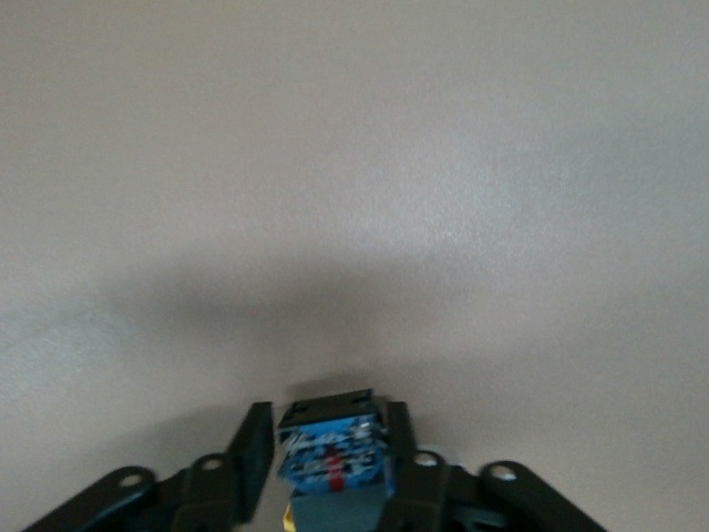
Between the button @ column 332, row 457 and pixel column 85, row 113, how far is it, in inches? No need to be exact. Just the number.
6
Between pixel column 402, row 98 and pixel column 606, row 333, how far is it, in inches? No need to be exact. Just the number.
5
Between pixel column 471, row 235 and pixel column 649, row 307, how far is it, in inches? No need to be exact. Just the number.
3
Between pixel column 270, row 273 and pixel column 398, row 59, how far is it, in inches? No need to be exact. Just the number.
4
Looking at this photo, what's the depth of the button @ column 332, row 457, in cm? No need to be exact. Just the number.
14
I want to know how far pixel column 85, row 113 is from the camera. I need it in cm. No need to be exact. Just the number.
16
